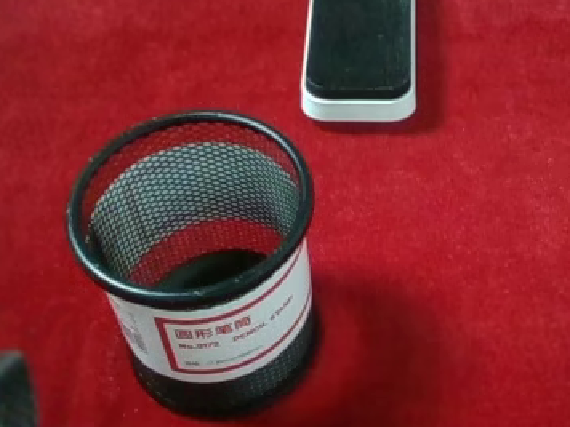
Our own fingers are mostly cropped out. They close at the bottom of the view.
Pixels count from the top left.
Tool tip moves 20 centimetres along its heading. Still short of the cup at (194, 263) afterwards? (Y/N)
Y
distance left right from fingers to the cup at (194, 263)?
Close to 7.8 centimetres to the left.
